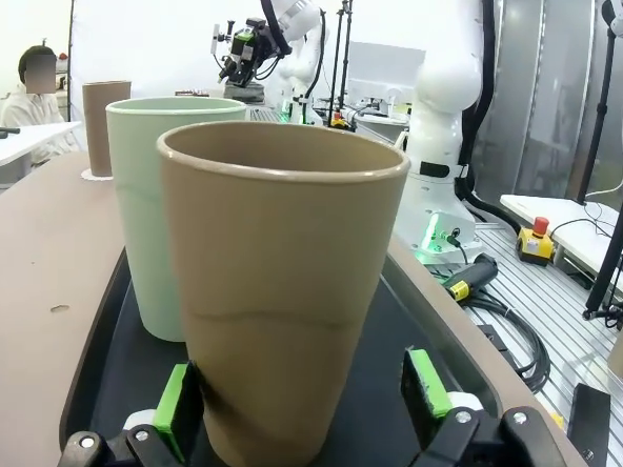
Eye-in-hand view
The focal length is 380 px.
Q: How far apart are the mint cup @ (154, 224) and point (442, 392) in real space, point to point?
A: approximately 16.3 cm
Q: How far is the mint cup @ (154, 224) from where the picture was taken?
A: approximately 19.5 cm
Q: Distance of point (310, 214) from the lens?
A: approximately 9.5 cm
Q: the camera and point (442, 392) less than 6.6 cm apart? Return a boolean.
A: false
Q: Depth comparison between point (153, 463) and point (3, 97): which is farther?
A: point (3, 97)
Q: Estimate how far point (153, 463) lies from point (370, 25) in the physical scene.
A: approximately 287.0 cm
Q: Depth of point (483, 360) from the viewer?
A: approximately 26.0 cm
